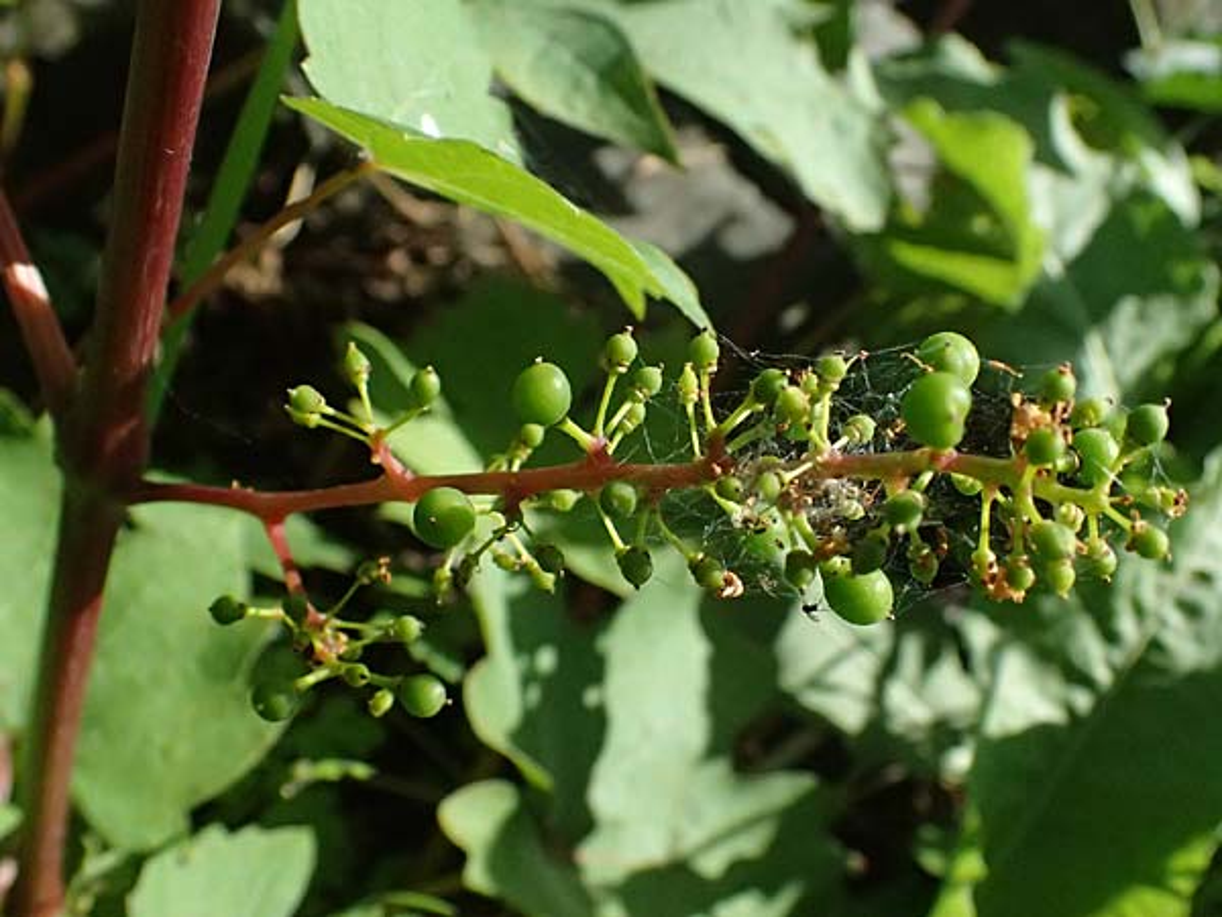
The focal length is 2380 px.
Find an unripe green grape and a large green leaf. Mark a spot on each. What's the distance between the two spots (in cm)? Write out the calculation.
Unripe green grape: pixel (937, 410), depth ≈ 19.5 cm
Large green leaf: pixel (504, 196), depth ≈ 21.7 cm
Offset across the image ≈ 4.2 cm
Depth offset = 21.7 − 19.5 = 2.2 cm
Total distance = √(offset across the image² + depth offset²) = √(4.2² + 2.2²) = 4.7 cm
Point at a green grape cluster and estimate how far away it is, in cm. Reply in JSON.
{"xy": [807, 475], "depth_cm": 20.4}
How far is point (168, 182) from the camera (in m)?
0.225
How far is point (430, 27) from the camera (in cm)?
24.5
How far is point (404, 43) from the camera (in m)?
0.239
